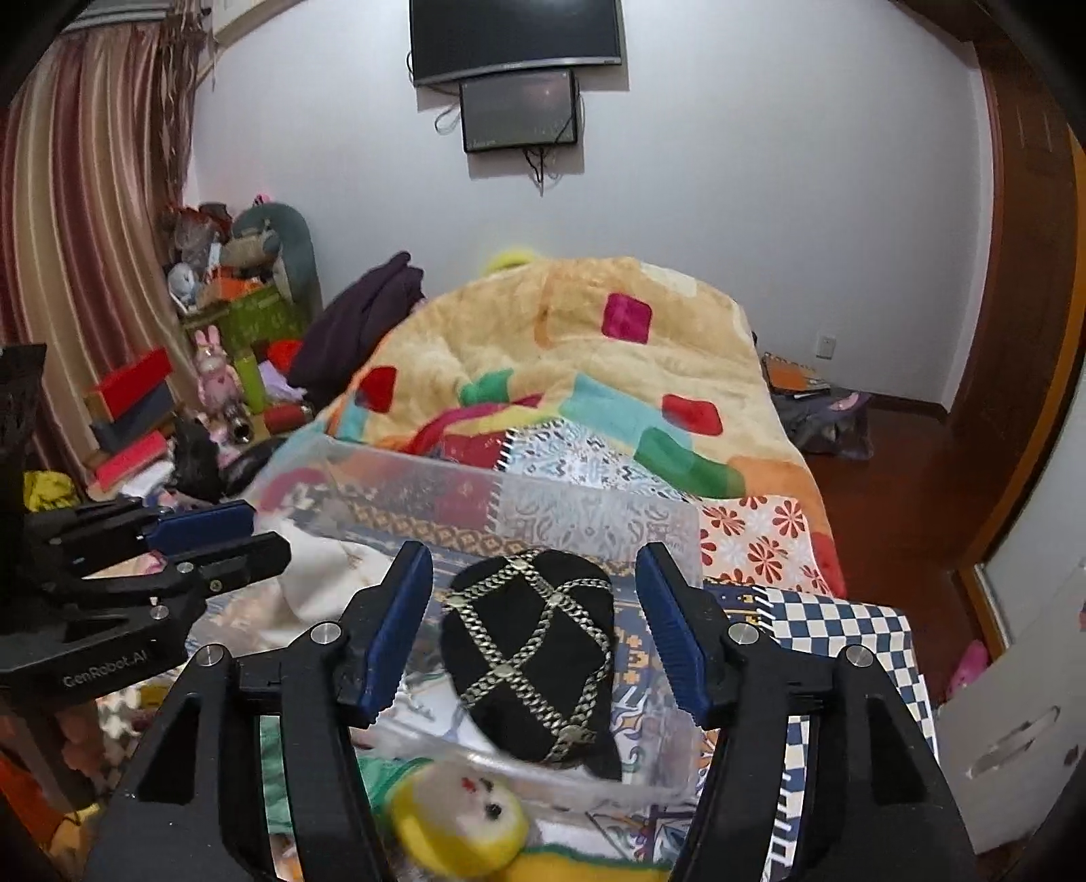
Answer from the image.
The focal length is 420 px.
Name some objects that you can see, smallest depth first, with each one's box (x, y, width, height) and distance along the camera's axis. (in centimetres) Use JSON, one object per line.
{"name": "black hat with chains", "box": [441, 550, 181, 230], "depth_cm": 20.0}
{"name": "colorful blanket", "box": [328, 258, 516, 338], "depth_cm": 63.7}
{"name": "dark purple clothing", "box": [287, 252, 137, 156], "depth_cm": 80.9}
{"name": "pink rabbit toy", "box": [194, 325, 48, 92], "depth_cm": 90.2}

